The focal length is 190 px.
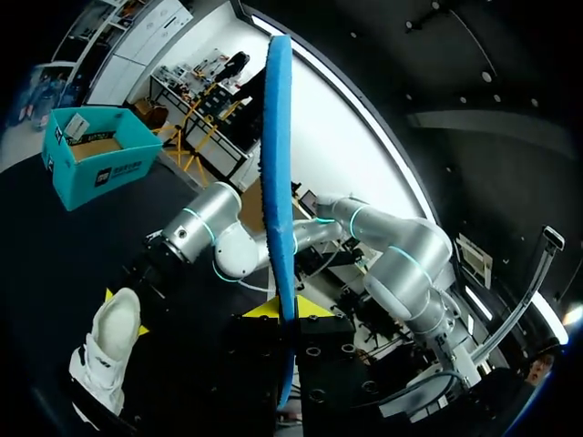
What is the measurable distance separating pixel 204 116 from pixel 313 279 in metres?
3.179

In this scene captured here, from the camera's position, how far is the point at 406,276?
27.8 centimetres

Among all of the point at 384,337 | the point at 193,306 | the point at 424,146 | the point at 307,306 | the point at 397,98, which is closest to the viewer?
the point at 307,306

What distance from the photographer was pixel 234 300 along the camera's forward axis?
1.883ft

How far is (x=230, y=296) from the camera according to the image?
0.577 metres

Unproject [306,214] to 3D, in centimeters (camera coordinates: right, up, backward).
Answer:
(24.5, 12.6, -285.0)

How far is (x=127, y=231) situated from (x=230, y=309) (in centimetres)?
38.7

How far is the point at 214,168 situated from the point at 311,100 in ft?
6.448

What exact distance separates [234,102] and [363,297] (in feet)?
10.828

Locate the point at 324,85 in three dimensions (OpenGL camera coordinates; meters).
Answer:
(0.563, 2.237, -2.506)

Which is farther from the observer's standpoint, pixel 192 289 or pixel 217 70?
pixel 217 70

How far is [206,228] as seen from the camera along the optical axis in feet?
1.179

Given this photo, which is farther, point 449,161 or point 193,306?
point 449,161

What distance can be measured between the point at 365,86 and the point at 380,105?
37.4 centimetres

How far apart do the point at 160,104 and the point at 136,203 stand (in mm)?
3347

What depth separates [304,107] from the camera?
268.2 cm

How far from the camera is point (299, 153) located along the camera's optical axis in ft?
9.780

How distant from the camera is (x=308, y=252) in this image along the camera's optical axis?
96.12 inches

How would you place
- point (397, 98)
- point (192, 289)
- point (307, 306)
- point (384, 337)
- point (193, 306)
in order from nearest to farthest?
point (307, 306), point (193, 306), point (192, 289), point (397, 98), point (384, 337)

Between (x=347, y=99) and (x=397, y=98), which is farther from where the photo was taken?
(x=347, y=99)

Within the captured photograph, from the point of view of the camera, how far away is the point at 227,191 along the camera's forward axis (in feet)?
1.333

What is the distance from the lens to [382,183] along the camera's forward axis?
10.517 feet

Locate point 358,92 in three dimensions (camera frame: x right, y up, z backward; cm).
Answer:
(104.5, 199.6, -231.3)
